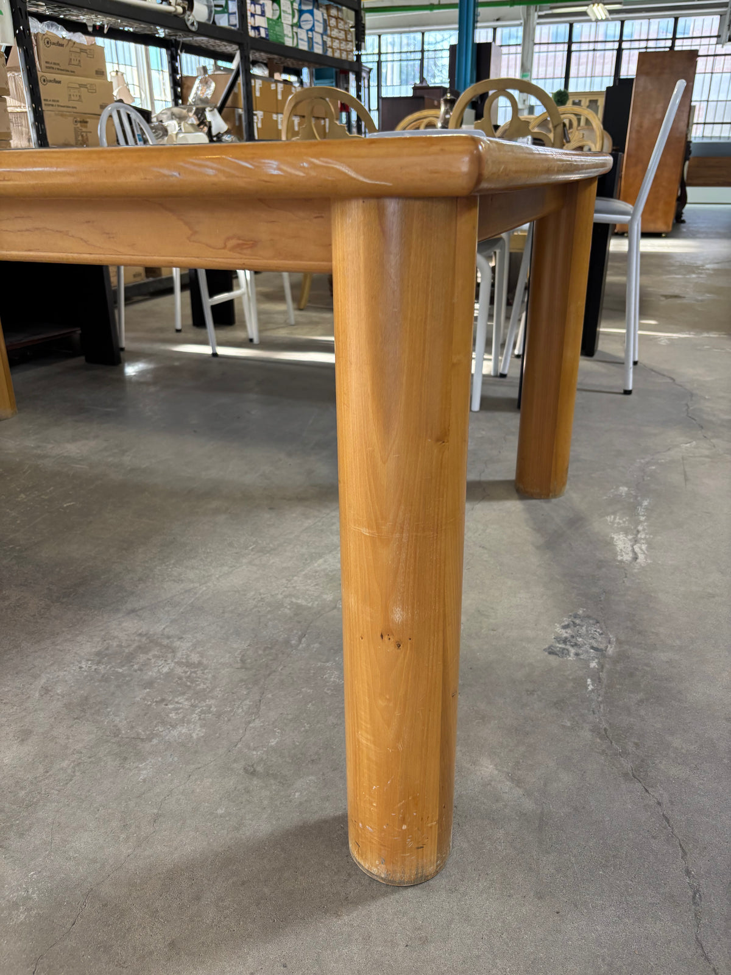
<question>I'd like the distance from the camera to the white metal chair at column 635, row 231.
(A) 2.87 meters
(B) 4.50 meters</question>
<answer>A</answer>
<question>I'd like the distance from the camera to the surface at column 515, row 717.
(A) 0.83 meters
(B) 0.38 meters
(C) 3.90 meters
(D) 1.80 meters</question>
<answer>D</answer>
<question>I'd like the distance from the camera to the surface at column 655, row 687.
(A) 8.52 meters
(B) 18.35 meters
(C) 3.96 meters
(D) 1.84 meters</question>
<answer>D</answer>
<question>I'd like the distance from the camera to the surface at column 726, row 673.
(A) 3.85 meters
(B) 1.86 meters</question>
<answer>B</answer>
